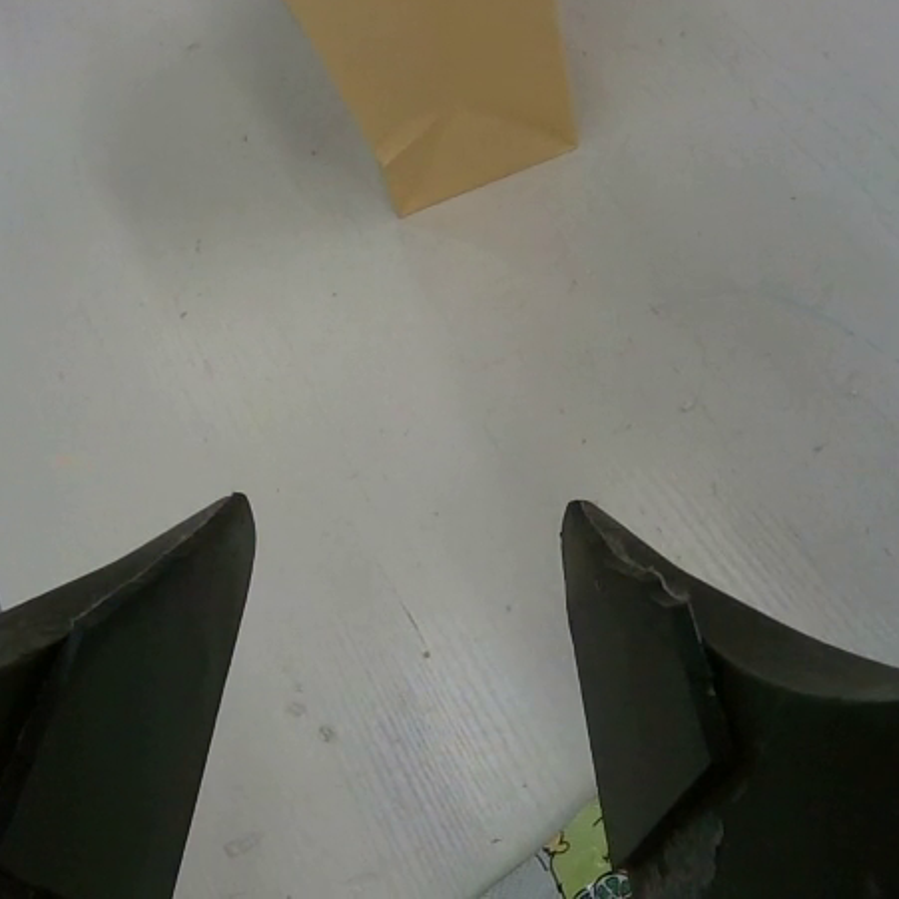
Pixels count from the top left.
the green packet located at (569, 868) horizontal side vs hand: right
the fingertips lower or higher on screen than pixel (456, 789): higher
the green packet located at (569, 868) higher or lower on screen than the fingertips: lower
